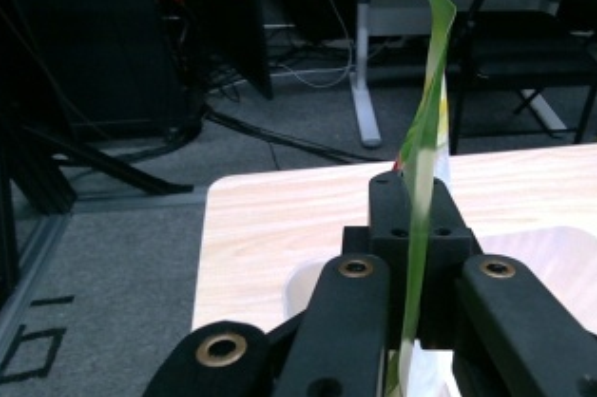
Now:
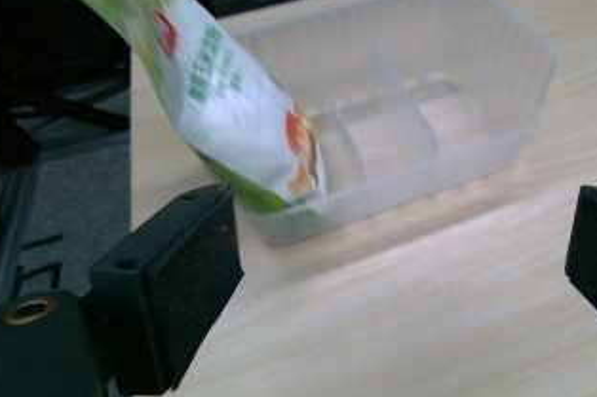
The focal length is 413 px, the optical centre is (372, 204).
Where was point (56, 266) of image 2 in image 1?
[58, 332]
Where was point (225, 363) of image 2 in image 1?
out of view
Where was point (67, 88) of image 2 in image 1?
[114, 141]
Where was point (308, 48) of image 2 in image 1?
hidden
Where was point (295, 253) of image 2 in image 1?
out of view
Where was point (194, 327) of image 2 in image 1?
on the gripper
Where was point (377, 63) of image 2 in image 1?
hidden
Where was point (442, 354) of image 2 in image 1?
out of view
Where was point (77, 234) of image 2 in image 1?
[89, 299]
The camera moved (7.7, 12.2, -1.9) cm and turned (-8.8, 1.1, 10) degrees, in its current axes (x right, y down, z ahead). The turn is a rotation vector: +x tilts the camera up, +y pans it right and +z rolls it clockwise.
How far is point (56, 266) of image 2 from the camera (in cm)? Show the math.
Match in image 1: (58, 332)
Lens distortion: small
Corrected for the turn = (58, 332) rotated by (8.8, -1.1, -10) degrees = (81, 318)
Disparity in y = 318 - 266 = 52 px
Pixels from centre = 318 - 204 = 114 px
Depth = (focal length * move down - pixels from centre * move ahead) / disparity = (413 * 12.2 - 114 * (-1.9)) / 52 = (5038.6 - (-216.6)) / 52 = 5255.2 / 52 = 101.1 cm
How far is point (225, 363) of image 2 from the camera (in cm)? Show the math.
Match in image 1: out of view, so can't triangulate
Depth by eye ≈ 25.3 cm
